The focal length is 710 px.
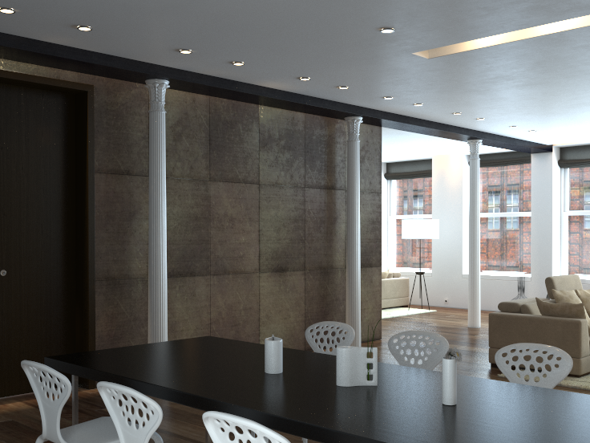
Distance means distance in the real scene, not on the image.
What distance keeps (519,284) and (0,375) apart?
9558mm

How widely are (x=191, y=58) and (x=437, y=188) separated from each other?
28.8 feet

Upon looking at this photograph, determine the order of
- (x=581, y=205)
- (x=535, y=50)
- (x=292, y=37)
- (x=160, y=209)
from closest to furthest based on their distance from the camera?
(x=292, y=37)
(x=535, y=50)
(x=160, y=209)
(x=581, y=205)

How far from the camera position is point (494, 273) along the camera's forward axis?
44.9 feet

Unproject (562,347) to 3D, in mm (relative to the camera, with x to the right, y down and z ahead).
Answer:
(2671, 1254, 7091)

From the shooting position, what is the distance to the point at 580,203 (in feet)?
41.4

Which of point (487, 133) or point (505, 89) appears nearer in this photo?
point (505, 89)

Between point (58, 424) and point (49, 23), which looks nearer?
point (58, 424)

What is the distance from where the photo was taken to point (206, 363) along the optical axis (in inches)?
149

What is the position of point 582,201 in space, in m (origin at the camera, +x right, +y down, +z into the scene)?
(5.06, -0.36, 12.59)

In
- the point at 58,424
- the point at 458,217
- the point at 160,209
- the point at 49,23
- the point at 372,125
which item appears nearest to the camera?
the point at 58,424

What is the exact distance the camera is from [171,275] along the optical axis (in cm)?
719

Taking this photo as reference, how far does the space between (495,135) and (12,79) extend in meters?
7.52

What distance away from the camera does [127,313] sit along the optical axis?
6.81 metres

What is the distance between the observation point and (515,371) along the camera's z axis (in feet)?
12.5

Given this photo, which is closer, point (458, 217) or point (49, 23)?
point (49, 23)

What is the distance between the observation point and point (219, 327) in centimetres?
763

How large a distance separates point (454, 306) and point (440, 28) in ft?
30.3

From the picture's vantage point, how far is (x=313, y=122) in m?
8.77

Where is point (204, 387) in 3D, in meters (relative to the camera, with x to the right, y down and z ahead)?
(-0.41, 0.75, 3.20)

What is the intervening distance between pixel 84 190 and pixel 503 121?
5976mm

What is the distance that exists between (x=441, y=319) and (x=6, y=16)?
8901mm

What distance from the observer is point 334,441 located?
2493 mm
